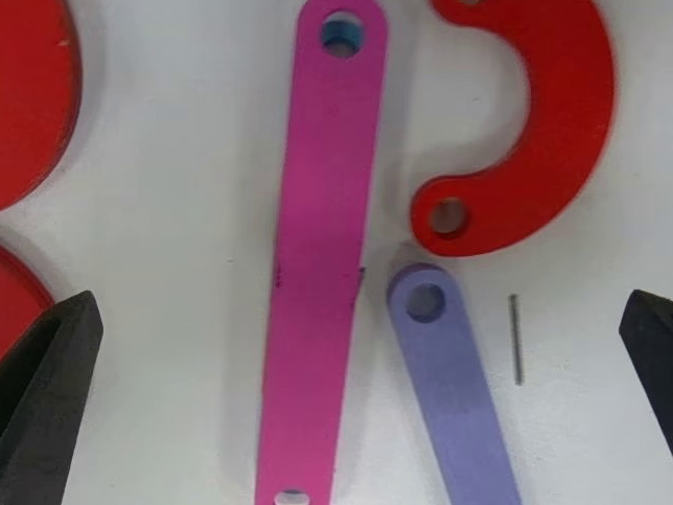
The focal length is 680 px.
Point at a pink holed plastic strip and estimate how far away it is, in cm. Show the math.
Pixel: (343, 21)
Edges: (276, 256), (359, 265)
Apparent span = √((359 − 276)² + (265 − 256)²) = 83 px
Real span ≈ 1.9 cm
Depth = focal length × real span / apparent span = 680 × 1.9 / 83 = 15.6 cm
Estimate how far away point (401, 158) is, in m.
0.159
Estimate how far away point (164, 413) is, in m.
0.178
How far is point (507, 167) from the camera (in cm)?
15.5
